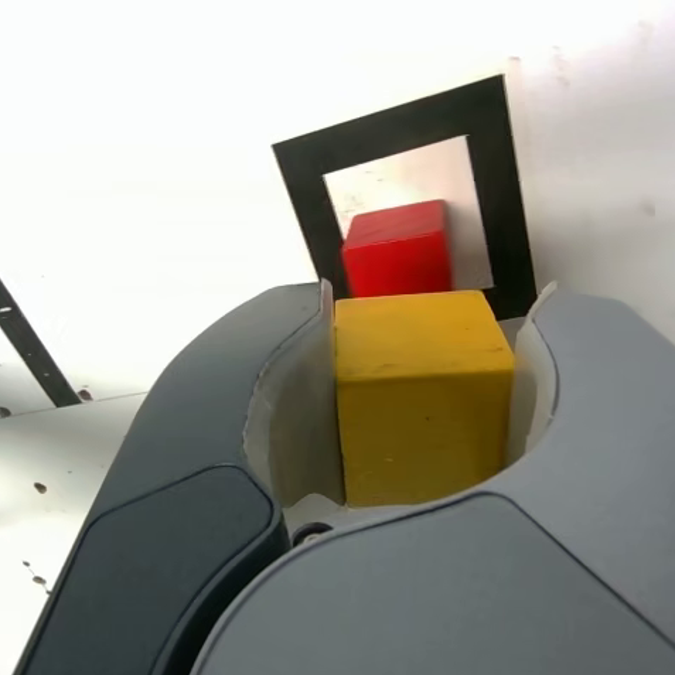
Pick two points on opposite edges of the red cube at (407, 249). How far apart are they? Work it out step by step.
Real size ≈ 4.0 cm
Edges: (342, 256), (446, 245)
Size in pixels = sqrt((446 - 342)^2 + (256 - 245)^2) = 105 px
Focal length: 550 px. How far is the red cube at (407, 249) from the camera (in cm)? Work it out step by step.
Depth = focal length * real size / size in pixels = 550 * 4.0 / 105 = 21.0 cm
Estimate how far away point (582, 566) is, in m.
0.055
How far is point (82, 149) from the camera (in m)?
0.251
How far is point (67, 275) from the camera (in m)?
0.288
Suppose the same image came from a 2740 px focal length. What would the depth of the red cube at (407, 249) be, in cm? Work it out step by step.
Depth = focal length * real size / size in pixels = 2740 * 4.0 / 105 = 104.4 cm
